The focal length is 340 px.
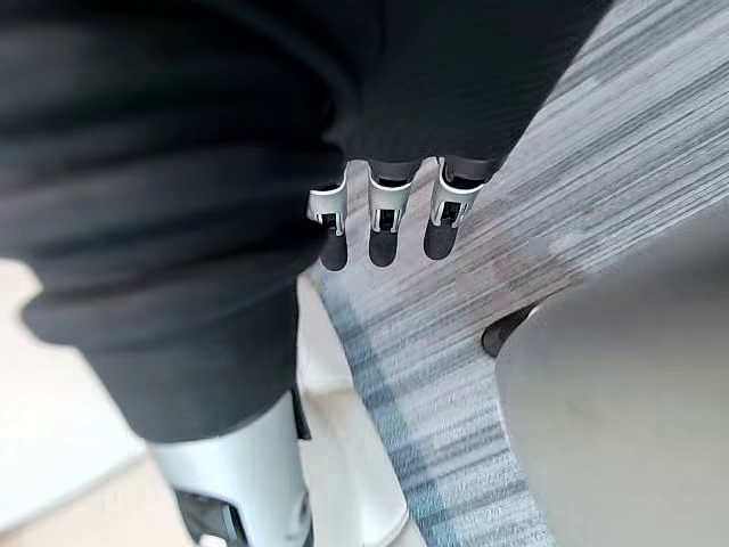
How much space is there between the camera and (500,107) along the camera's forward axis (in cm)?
8.1

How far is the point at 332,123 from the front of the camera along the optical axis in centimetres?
6.7

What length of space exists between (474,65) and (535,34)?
12mm

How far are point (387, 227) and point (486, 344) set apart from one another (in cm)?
42.4

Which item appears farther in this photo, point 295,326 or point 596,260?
point 596,260

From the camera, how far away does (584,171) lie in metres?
0.53

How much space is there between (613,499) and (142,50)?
172mm

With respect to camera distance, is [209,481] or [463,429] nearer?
[209,481]

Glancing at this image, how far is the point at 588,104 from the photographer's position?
1.774 feet

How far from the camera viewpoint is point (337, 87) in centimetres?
6.1

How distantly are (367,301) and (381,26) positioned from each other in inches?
22.71

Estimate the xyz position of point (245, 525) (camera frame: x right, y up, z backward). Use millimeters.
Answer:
(-24, -52, -75)

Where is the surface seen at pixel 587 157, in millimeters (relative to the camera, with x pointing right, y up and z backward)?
(355, 201, -531)

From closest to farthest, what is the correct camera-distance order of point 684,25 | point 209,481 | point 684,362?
point 209,481 → point 684,362 → point 684,25

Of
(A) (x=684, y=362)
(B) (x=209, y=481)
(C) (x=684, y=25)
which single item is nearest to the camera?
(B) (x=209, y=481)

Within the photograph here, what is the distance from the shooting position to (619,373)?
0.12 metres

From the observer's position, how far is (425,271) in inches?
23.49

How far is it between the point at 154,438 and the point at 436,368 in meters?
0.54

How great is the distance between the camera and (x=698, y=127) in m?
0.48

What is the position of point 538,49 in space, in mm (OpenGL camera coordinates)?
(36, 47, -67)

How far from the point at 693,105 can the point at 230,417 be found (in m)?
0.72

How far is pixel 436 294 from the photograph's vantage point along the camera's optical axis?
58.4 cm

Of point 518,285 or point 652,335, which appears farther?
point 518,285
